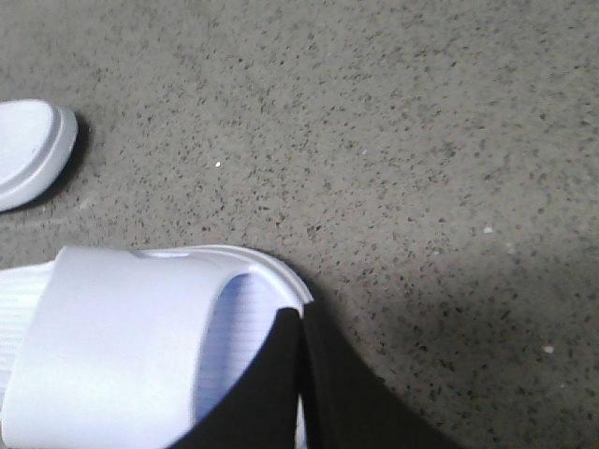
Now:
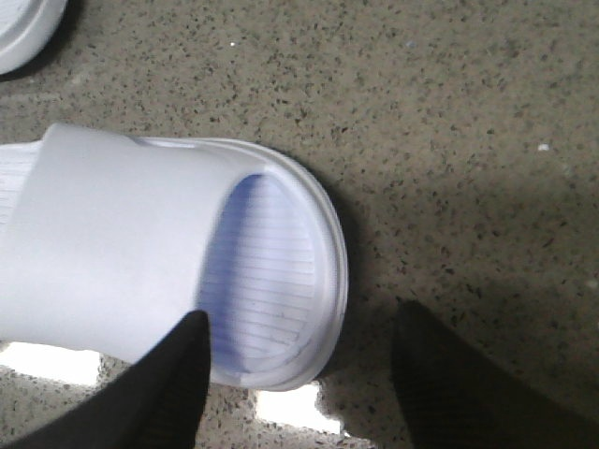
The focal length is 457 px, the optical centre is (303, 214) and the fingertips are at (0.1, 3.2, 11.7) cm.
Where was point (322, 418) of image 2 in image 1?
out of view
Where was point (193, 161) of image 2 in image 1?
[186, 268]
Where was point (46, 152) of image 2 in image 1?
[58, 271]
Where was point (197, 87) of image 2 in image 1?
[189, 202]
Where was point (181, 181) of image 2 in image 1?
[176, 287]
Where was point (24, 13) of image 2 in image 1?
[38, 154]
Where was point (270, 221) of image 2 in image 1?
[258, 315]
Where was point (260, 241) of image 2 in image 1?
[251, 335]
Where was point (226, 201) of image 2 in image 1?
[217, 301]
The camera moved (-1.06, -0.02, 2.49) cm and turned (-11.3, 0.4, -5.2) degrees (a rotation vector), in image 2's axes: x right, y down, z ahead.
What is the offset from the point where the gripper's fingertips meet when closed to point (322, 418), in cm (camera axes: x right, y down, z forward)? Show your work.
In image 1: out of view, so can't triangulate
Depth ≈ 17.6 cm
Right of the camera = (x − centre x) × depth ÷ focal length = (322 − 303) × 17.6 ÷ 457 = 0.7 cm
Down from the camera = (y − centre y) × depth ÷ focal length = (418 − 214) × 17.6 ÷ 457 = 7.9 cm
From the fingertips = (right, down, depth) − fingertips = (0.7, 7.9, 17.6) − (0.1, 3.2, 11.7) = (0.6, 4.7, 5.9) cm
Between the fingers? no
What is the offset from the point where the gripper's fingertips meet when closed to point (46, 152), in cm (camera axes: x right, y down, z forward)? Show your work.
In image 1: (58, 271)
Lens distortion: small
Corrected for the turn = (58, 271) rotated by (11.3, -0.4, 5.2) degrees = (54, 158)
Parallax in x = 54 − 46 = 8 px, too small to triangulate
Depth ≈ 18.0 cm
Right of the camera = (x − centre x) × depth ÷ focal length = (46 − 303) × 18.0 ÷ 457 = -10.1 cm
Down from the camera = (y − centre y) × depth ÷ focal length = (152 − 214) × 18.0 ÷ 457 = -2.4 cm
From the fingertips = (right, down, depth) − fingertips = (-10.1, -2.4, 18.0) − (0.1, 3.2, 11.7) = (-10.2, -5.6, 6.3) cm
Between the fingers? no
